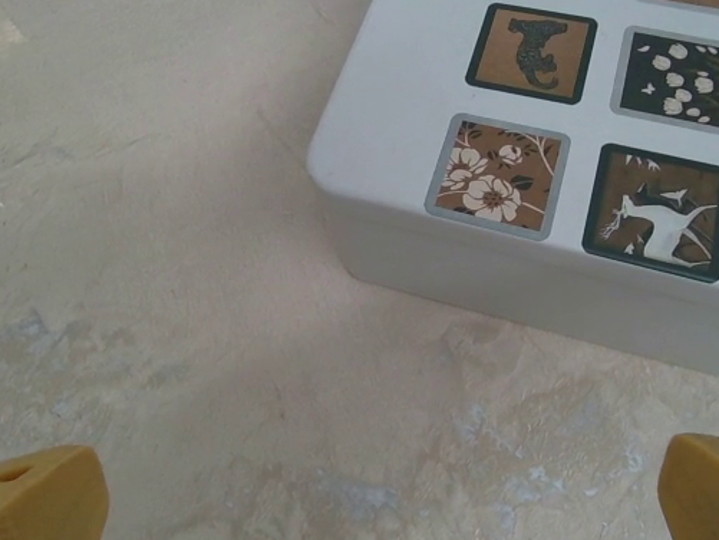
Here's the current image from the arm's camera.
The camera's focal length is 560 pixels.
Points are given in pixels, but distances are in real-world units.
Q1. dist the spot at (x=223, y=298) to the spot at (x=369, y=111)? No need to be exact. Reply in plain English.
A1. The straight-line distance between the spot at (x=223, y=298) and the spot at (x=369, y=111) is 120 mm.

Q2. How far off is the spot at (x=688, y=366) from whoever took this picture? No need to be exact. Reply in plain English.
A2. From the viewpoint of this photo, the spot at (x=688, y=366) is 224 mm away.

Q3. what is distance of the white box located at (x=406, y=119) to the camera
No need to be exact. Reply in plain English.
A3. In this image, the depth of the white box located at (x=406, y=119) is roughly 187 mm.

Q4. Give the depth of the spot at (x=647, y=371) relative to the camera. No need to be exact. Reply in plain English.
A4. In this image, the depth of the spot at (x=647, y=371) is roughly 229 mm.

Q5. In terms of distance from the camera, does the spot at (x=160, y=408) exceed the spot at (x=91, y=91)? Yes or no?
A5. No.

